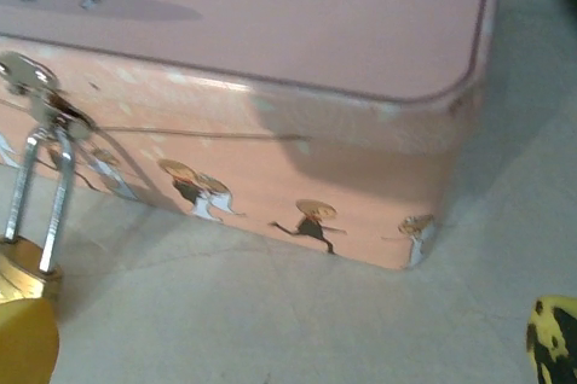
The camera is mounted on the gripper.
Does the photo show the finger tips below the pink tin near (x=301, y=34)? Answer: yes
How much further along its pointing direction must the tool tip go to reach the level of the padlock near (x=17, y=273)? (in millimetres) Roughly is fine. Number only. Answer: 53
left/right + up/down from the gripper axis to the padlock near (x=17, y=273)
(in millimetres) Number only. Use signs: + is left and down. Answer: [90, 35]
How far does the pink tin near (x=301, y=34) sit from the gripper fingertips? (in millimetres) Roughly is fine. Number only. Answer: 67
